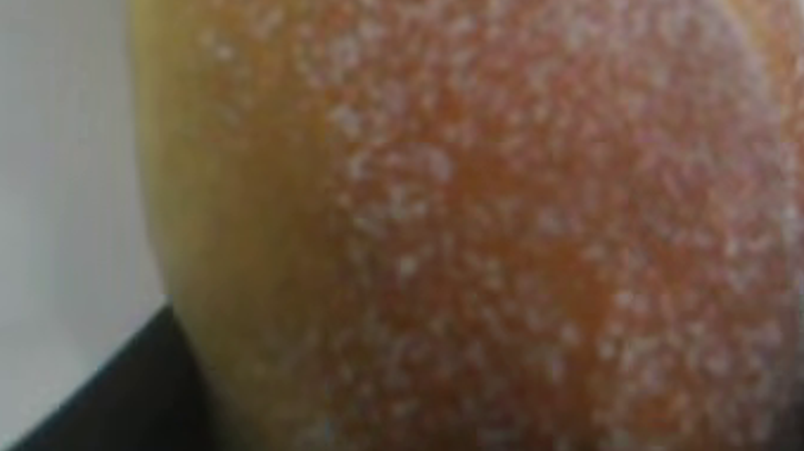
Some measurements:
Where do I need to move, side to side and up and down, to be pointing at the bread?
0.1 centimeters to the left, 3.7 centimeters up
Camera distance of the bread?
Around 8.1 centimeters
